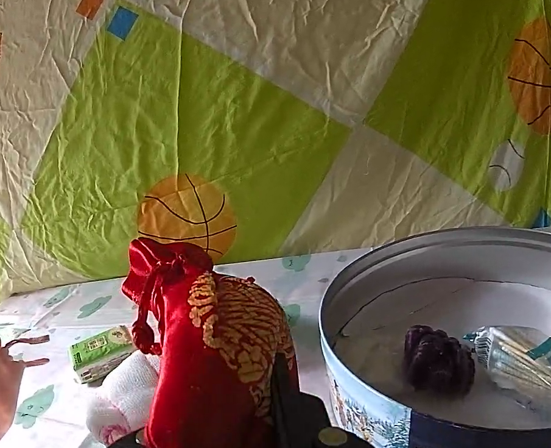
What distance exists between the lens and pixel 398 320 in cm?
32.3

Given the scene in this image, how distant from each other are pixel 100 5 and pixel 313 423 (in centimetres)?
54.6

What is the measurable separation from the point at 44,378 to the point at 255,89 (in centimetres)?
41.8

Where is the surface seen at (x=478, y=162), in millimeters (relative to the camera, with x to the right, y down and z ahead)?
(278, -90, 456)

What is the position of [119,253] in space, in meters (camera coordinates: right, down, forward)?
(-0.239, 0.042, 0.541)

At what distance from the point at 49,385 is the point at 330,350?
308 millimetres

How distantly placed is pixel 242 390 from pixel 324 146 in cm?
41.1

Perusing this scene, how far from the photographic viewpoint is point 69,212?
51.9cm

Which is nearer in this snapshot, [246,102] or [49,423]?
[49,423]

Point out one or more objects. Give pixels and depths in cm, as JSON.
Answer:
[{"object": "cookie tin", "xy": [475, 433], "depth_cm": 12.4}]

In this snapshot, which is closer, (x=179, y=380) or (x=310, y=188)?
(x=179, y=380)

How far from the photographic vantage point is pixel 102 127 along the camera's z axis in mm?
469

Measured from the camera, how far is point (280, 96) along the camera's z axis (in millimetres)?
441

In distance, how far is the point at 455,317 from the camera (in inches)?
12.08

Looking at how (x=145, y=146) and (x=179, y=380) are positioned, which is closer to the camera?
(x=179, y=380)

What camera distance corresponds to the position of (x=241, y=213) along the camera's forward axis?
0.507 metres

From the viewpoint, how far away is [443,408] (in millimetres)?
211

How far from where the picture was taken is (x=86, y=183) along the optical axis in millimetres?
499
